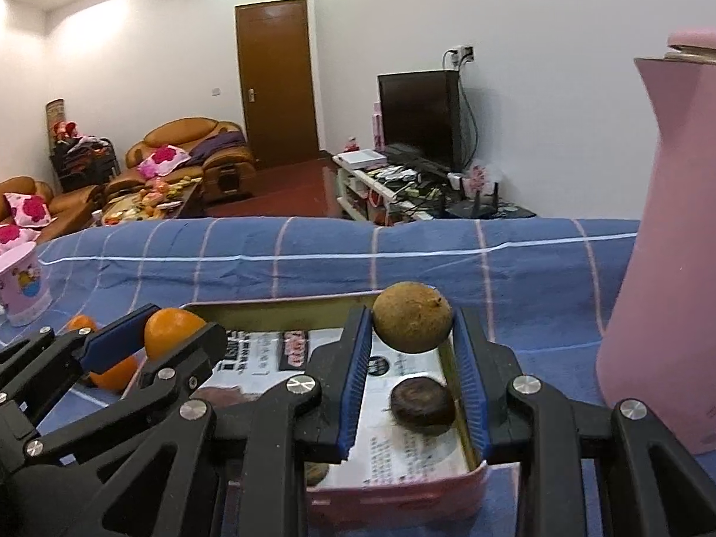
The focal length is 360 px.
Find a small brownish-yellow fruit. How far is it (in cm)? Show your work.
Pixel: (409, 312)
Opposite edges: (373, 317), (451, 317)
Apparent size = 451 - 373 = 78 px
Physical size ≈ 2.5 cm
Distance from the camera = focal length * physical size / apparent size = 360 * 2.5 / 78 = 11.5 cm
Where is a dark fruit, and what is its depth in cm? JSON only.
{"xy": [422, 405], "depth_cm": 18.0}
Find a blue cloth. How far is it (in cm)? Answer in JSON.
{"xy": [530, 275], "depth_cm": 27.2}
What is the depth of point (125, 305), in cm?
29.5
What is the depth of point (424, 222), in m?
0.319
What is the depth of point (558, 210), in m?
1.247
